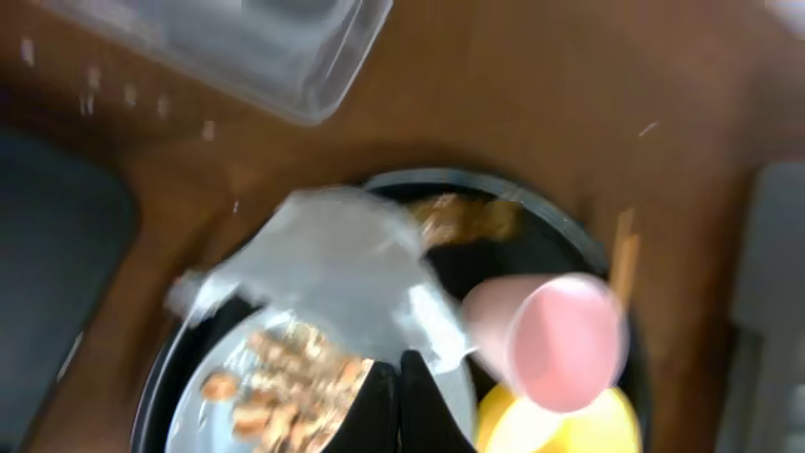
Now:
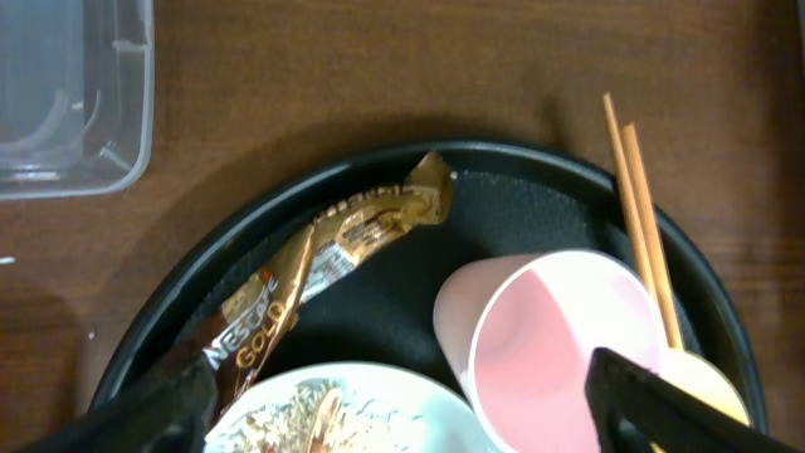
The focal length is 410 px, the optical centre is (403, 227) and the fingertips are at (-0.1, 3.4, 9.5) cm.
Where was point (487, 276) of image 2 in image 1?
[512, 289]
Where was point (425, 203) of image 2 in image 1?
[498, 224]
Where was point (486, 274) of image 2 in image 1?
[511, 288]
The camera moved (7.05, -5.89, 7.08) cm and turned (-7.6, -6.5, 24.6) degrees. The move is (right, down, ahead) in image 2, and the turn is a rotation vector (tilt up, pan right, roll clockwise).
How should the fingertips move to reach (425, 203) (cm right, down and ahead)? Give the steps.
In image 1: (498, 224)
Lens distortion: small
Without the rotation = (498, 224) rotated by (7.6, 6.5, -24.6) degrees = (527, 118)
Shift in x = 527 − 425 = 102 px
Pixels from centre = 527 − 403 = 124 px
Depth = (focal length × move right − pixels from centre × move ahead) / shift = (410 × 7.05 − 124 × 7.08) / 102 = (2890.5 − 877.92) / 102 = 2012.58 / 102 = 19.7 cm
Right of the camera = (x − centre x) × depth / focal length = (425 − 403) × 19.7 / 410 = 1.1 cm
Down from the camera = (y − centre y) × depth / focal length = (203 − 227) × 19.7 / 410 = -1.2 cm
Offset = (right, down, depth) − fingertips = (1.1, -1.2, 19.7) − (-0.1, 3.4, 9.5) = (1.2, -4.6, 10.2) cm
Is that point where the fingertips would close? no
